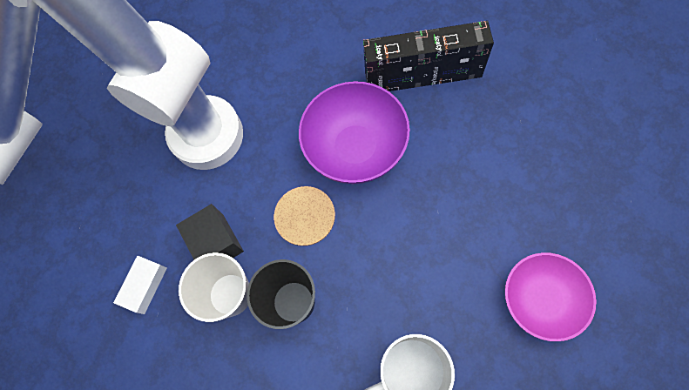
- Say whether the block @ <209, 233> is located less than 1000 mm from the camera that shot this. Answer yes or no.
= yes
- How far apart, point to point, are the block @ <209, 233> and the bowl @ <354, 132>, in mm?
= 257
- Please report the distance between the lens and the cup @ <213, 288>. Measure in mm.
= 686
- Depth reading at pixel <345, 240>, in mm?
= 699
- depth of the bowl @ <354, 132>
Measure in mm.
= 746
